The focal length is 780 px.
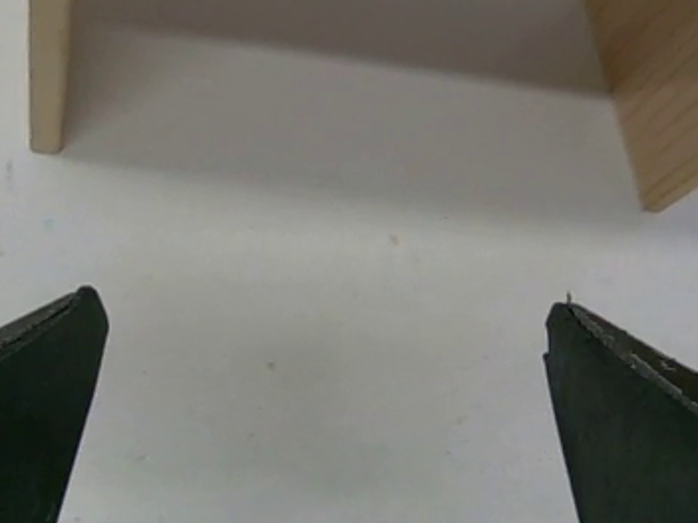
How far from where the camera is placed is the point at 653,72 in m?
0.518

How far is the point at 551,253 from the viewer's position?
481 millimetres

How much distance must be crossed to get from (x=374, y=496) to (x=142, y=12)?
0.297 m

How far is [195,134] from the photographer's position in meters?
0.426

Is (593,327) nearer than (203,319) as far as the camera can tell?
Yes

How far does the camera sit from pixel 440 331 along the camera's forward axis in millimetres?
431

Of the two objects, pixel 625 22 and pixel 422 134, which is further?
pixel 625 22

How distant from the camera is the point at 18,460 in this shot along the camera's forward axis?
0.380 ft

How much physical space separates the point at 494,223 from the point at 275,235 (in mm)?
140

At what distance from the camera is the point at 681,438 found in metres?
0.090

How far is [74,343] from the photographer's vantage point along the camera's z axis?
13.7 centimetres

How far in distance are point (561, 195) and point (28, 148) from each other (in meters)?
0.320

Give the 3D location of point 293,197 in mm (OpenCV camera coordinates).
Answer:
(-31, -36, 432)

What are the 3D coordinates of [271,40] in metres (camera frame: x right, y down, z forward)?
(-0.047, -0.135, 0.470)

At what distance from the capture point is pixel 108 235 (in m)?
0.387

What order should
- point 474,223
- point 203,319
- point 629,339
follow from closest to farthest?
1. point 629,339
2. point 203,319
3. point 474,223

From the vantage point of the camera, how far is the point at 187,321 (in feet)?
1.259

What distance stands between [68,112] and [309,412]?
0.656 feet

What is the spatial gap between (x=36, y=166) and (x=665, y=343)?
37.8 cm

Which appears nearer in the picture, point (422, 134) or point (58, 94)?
point (58, 94)

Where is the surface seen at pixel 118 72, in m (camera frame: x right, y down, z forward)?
(-0.127, -0.104, 0.425)

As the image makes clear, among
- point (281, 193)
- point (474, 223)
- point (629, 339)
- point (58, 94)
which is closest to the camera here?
point (629, 339)

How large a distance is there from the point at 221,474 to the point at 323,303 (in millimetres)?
102
